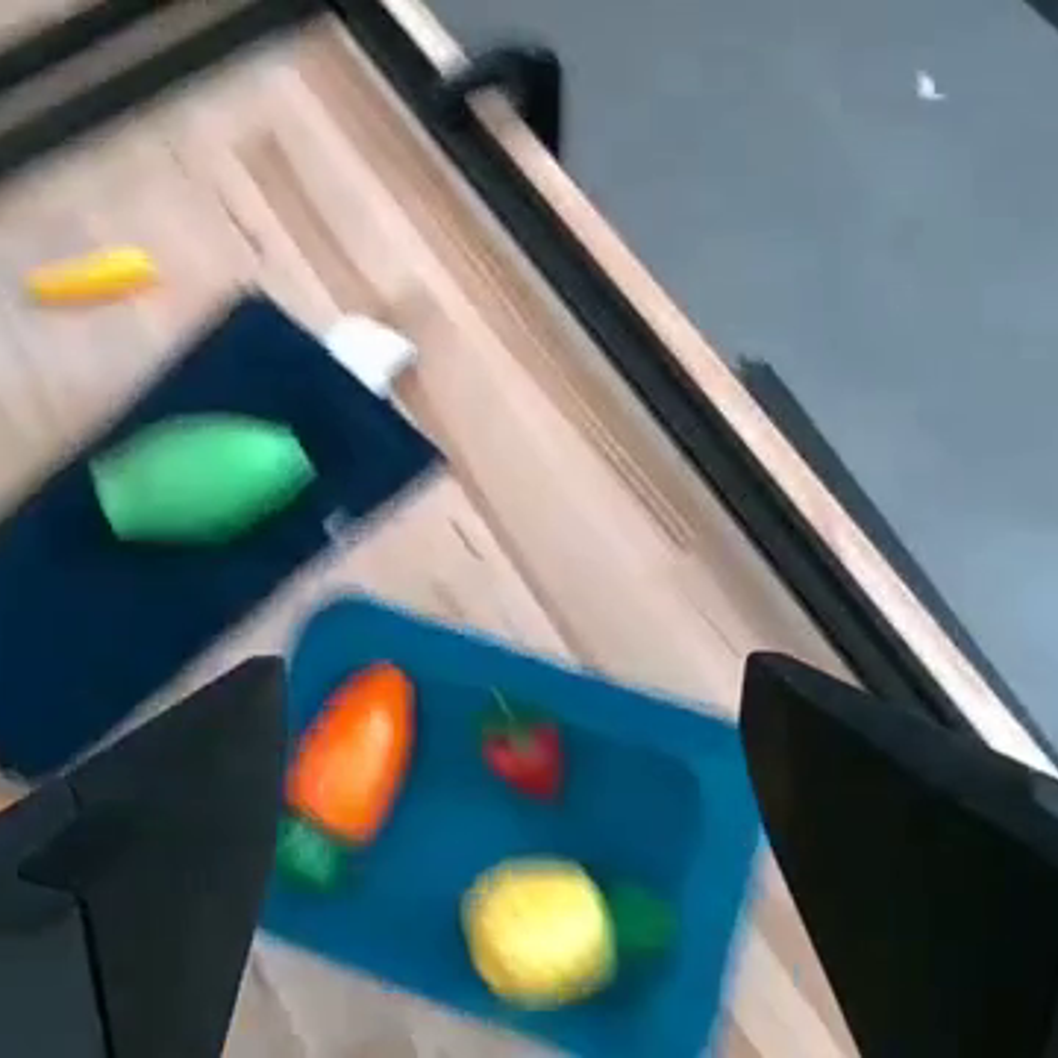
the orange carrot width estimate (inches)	1.7
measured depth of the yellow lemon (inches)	13.4
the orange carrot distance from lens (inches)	15.0
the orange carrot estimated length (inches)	2.8
